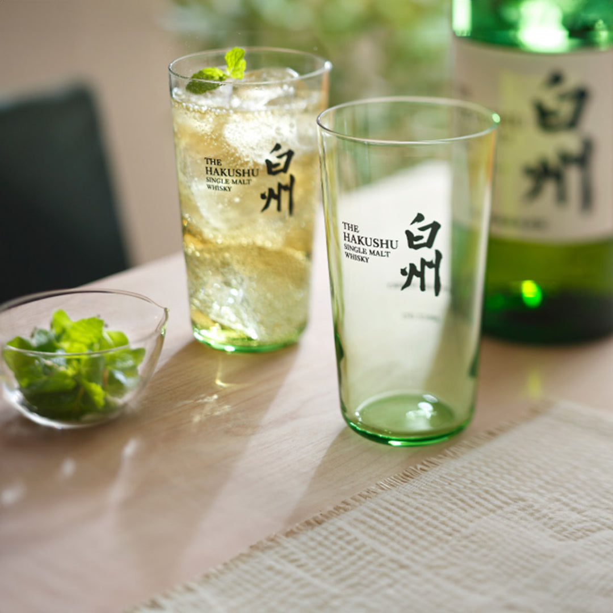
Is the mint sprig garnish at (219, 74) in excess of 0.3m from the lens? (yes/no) yes
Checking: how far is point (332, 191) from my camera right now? 0.538m
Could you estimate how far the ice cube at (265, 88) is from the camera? 0.575m
